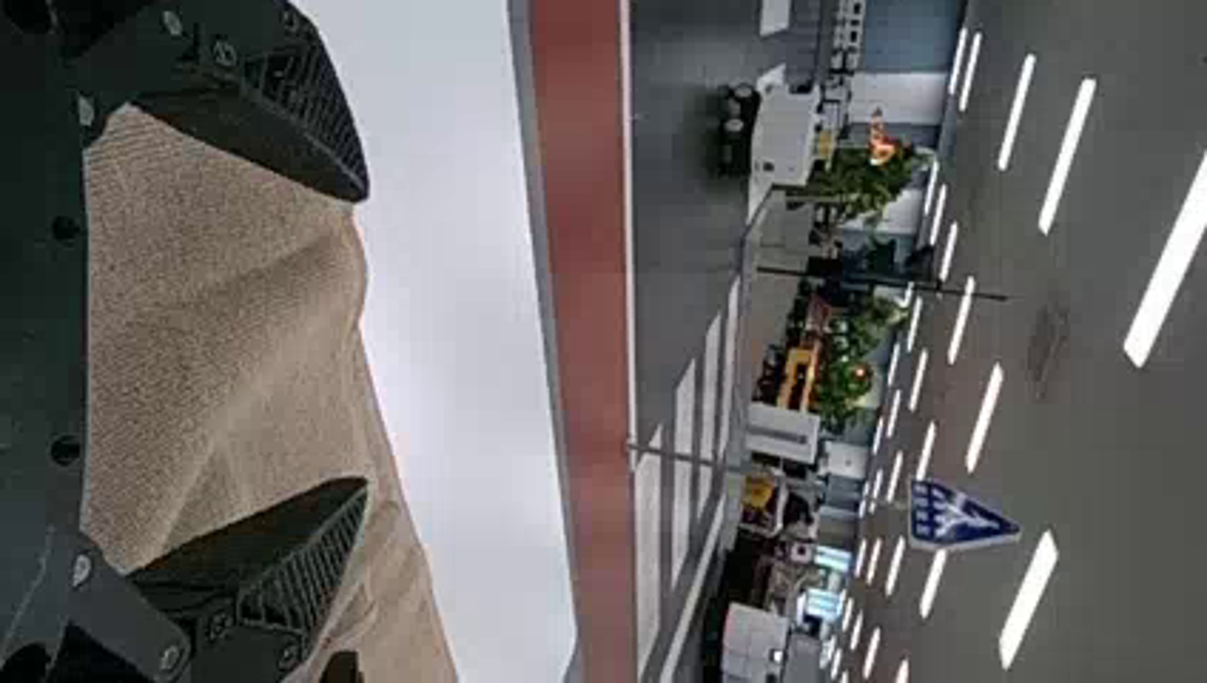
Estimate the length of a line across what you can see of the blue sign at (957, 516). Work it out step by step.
Actual size ≈ 41.0 cm
Endpoints: (912, 516), (1003, 516)
Apparent size = 1003 − 912 = 91 px
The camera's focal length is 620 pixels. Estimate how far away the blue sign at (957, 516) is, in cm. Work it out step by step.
Depth = focal length × actual size / apparent size = 620 × 41.0 / 91 = 279.3 cm
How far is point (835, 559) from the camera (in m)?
10.327
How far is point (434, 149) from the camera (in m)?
0.382
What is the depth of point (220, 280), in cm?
23.4
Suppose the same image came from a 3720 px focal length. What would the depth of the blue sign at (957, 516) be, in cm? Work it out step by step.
Depth = focal length × actual size / apparent size = 3720 × 41.0 / 91 = 1676.0 cm
